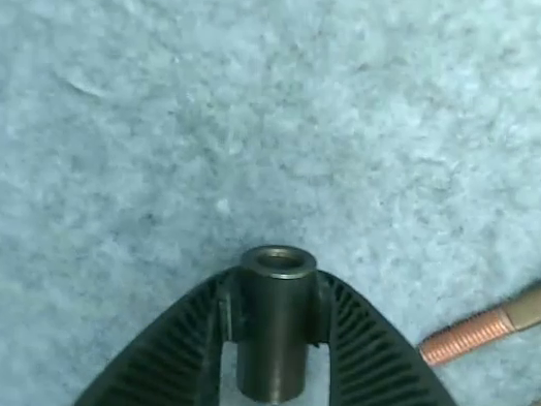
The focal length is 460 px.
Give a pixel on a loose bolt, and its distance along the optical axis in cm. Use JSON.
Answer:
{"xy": [520, 311], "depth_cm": 12.9}

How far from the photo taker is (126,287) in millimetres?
146

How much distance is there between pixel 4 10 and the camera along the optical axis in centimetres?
11.4

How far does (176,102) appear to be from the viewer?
120mm

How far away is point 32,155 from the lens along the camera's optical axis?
5.09 inches

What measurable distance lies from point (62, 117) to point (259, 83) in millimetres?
52

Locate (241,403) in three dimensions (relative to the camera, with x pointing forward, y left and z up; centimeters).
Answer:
(16.3, 1.0, -6.9)

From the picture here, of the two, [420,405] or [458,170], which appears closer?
[420,405]

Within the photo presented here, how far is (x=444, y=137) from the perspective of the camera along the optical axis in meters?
0.118

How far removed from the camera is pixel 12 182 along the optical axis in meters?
0.133

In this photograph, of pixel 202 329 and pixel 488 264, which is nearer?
pixel 202 329

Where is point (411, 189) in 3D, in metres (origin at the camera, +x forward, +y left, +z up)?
(0.124, -0.038, 0.004)

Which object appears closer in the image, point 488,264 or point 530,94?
point 530,94

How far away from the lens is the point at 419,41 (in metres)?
0.108

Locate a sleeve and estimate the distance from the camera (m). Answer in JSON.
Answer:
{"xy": [274, 336], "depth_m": 0.114}

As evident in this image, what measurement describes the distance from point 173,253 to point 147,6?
6.7 cm

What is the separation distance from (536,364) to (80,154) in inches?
5.98

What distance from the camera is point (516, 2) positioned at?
0.103 meters

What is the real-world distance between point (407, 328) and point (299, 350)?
44mm
